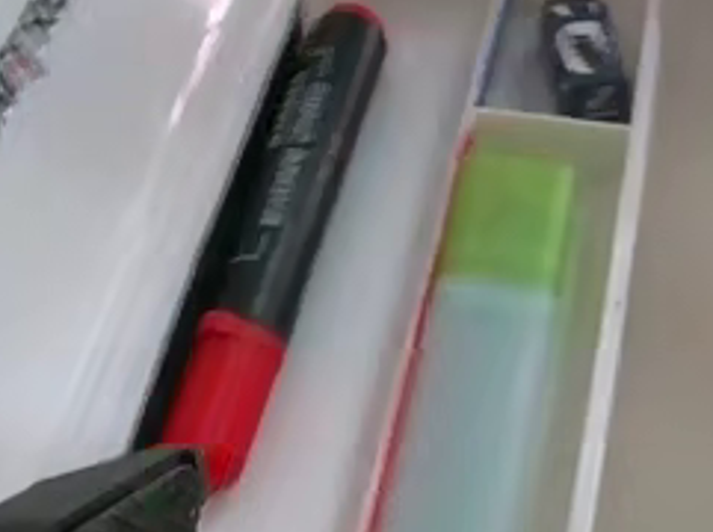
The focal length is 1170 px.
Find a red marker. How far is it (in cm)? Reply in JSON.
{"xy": [244, 335], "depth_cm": 22.5}
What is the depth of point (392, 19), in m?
0.28
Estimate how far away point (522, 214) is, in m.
0.25
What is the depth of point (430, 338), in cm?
23.6
